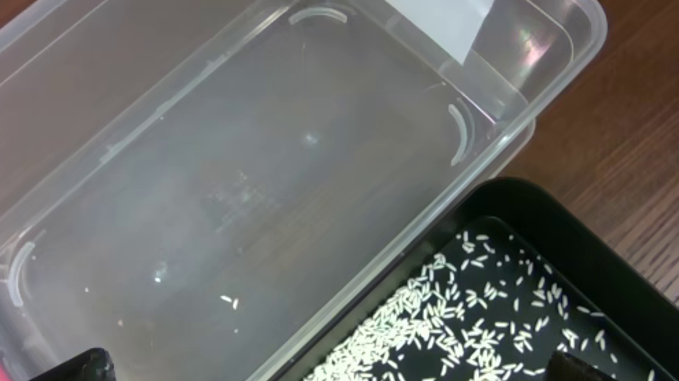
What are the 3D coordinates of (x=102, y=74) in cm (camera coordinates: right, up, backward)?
(-12.5, 6.1, -23.2)

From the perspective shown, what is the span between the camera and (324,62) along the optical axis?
0.29 metres

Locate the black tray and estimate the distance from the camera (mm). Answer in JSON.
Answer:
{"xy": [661, 361], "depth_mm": 224}

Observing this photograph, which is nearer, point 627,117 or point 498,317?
point 498,317

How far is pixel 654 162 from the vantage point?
0.851 feet

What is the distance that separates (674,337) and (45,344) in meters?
0.33

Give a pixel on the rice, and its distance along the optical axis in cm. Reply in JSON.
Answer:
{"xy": [443, 333], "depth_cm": 23.7}

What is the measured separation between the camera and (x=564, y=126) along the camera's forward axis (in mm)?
269

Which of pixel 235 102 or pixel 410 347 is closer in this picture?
pixel 410 347

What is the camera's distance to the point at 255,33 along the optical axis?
0.965ft

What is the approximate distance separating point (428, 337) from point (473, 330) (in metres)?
0.02

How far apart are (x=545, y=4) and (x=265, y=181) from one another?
0.548ft

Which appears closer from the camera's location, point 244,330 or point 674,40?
point 244,330

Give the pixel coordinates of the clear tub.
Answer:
[236,198]

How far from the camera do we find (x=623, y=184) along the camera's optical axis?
0.26 metres

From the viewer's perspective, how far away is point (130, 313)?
0.25 m

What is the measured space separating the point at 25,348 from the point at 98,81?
6.15 inches

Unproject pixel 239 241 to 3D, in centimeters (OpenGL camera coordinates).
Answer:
(-5.8, -3.0, -25.6)

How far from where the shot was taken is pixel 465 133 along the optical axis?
267 mm

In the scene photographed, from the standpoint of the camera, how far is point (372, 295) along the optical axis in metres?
0.23
